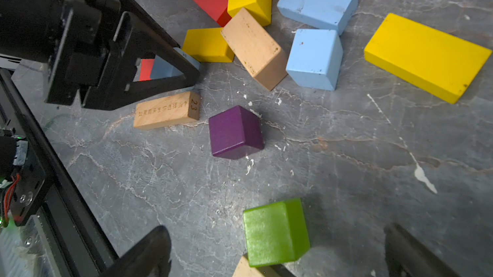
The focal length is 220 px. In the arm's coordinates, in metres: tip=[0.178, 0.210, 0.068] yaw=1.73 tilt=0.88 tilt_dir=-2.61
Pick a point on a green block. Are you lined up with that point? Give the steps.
Green block: pixel (274, 233)
Spot straight below the gripper: (314, 220)
Offset right in the picture: about -0.016 m
Offset up in the picture: about -0.005 m
Picture right, in the arm's axes = (cos(yaw), sin(yaw)) = (cos(1.73), sin(1.73)) = (-0.159, 0.987)
Picture up, in the arm's axes = (-sin(yaw), cos(yaw)) = (-0.987, -0.159)
Move = offset right * picture right + offset up * picture up = -0.016 * (-0.159, 0.987) + (-0.005) * (-0.987, -0.159) = (0.007, -0.015) m
Target = tip + move = (0.178, 0.210) + (0.007, -0.015) = (0.185, 0.195) m
Distance to move = sqrt(0.007^2 + (-0.015)^2) = 0.017 m
Lined up (within 0.02 m)? 0.017 < 0.02, so yes
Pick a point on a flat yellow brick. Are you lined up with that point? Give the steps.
Flat yellow brick: pixel (425, 56)
Spot straight below the gripper: (314, 220)
Offset right in the picture: about 0.077 m
Offset up in the picture: about 0.089 m
Picture right, in the arm's axes = (cos(yaw), sin(yaw)) = (cos(1.73), sin(1.73)) = (-0.159, 0.987)
Picture up, in the arm's axes = (-sin(yaw), cos(yaw)) = (-0.987, -0.159)
Move = offset right * picture right + offset up * picture up = 0.077 * (-0.159, 0.987) + 0.089 * (-0.987, -0.159) = (-0.100, 0.062) m
Target = tip + move = (0.178, 0.210) + (-0.100, 0.062) = (0.078, 0.272) m
Distance to move = sqrt((-0.100)^2 + 0.062^2) = 0.118 m
Lined up (within 0.02 m)? 0.118 >= 0.02, so no
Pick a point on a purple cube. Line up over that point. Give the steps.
Purple cube: pixel (236, 133)
Spot straight below the gripper: (314, 220)
Offset right in the picture: about -0.045 m
Offset up in the picture: about 0.053 m
Picture right, in the arm's axes = (cos(yaw), sin(yaw)) = (cos(1.73), sin(1.73)) = (-0.159, 0.987)
Picture up, in the arm's axes = (-sin(yaw), cos(yaw)) = (-0.987, -0.159)
Move = offset right * picture right + offset up * picture up = -0.045 * (-0.159, 0.987) + 0.053 * (-0.987, -0.159) = (-0.045, -0.053) m
Target = tip + move = (0.178, 0.210) + (-0.045, -0.053) = (0.133, 0.157) m
Distance to move = sqrt((-0.045)^2 + (-0.053)^2) = 0.070 m
Lined up before the move (within 0.02 m)? 0.070 >= 0.02, so no
